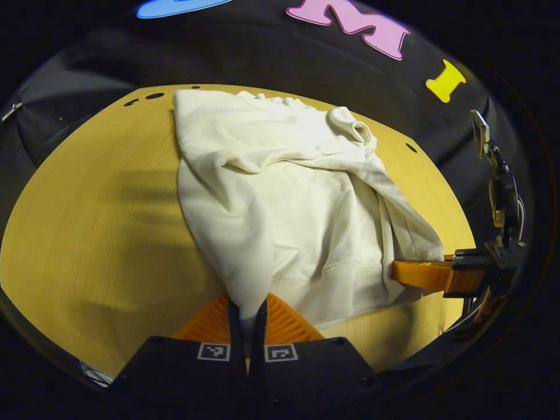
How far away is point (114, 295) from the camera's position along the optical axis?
0.308ft

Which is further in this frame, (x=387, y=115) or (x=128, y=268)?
(x=387, y=115)

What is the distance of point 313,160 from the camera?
0.243 meters

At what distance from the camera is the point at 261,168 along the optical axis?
0.213 meters

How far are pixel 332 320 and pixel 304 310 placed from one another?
26 mm

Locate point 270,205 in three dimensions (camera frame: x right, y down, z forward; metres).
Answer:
(-0.010, -0.005, 0.190)

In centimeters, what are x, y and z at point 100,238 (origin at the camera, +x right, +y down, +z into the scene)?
(-17.6, 3.2, 11.9)

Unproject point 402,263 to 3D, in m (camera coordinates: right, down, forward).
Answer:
(0.134, 0.062, 0.162)

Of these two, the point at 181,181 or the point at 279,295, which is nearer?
the point at 279,295

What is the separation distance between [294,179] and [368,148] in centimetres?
18.2

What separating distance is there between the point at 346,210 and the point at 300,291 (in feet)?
0.349

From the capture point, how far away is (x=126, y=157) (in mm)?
189

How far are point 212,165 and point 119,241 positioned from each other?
0.421 ft

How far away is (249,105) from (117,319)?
14.68 inches

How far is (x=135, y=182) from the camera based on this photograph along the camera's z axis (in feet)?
0.557

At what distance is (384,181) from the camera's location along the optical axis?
0.732ft

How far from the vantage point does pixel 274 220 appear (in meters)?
0.180

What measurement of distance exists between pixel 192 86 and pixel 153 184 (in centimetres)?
47.1

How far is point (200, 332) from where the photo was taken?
0.071m

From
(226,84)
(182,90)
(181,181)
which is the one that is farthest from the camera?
(226,84)

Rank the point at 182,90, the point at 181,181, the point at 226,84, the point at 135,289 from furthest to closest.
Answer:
the point at 226,84 → the point at 182,90 → the point at 181,181 → the point at 135,289

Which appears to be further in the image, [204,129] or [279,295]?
[204,129]

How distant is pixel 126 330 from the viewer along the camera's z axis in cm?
8.1
